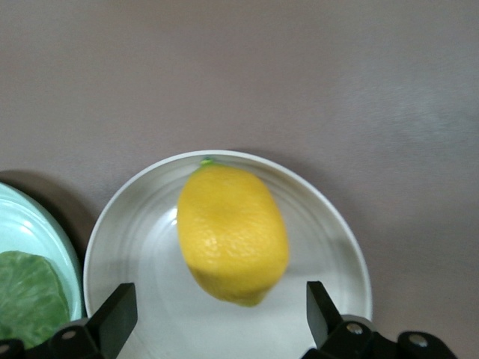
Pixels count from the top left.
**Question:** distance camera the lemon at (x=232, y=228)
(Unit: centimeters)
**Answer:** approx. 15.6 cm

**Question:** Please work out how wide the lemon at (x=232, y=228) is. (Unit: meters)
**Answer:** approx. 0.068 m

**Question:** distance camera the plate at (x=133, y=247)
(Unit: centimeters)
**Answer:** approx. 23.4 cm

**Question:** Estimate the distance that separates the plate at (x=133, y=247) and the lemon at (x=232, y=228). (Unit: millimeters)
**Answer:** approx. 116 mm

